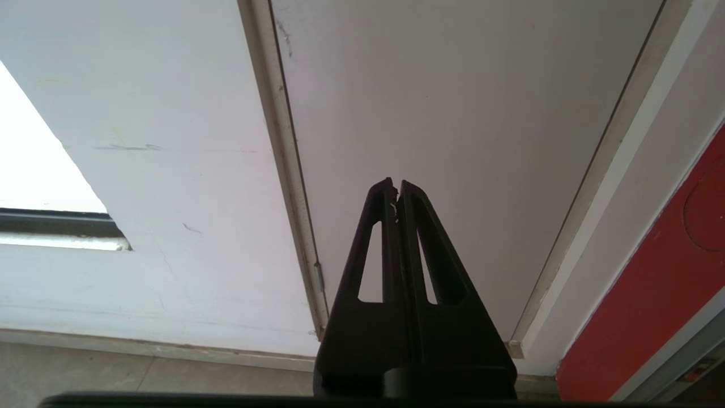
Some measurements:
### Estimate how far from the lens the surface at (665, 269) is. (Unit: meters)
0.597 metres.

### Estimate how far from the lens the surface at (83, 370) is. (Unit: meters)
1.211 metres.

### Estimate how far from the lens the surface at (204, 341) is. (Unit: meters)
1.152 metres.

